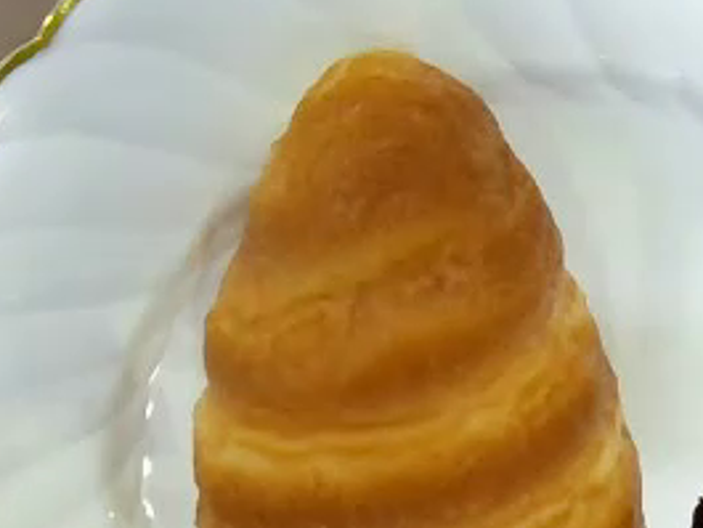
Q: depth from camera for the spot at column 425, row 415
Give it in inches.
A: 4.6 in
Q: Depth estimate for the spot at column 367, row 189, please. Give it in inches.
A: 4.4 in
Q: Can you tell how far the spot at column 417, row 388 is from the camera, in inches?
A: 4.6 in
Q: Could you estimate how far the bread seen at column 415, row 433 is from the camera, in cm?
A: 11.8 cm
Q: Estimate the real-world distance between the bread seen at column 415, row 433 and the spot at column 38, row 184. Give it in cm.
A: 6.2 cm
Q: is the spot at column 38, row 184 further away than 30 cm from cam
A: no
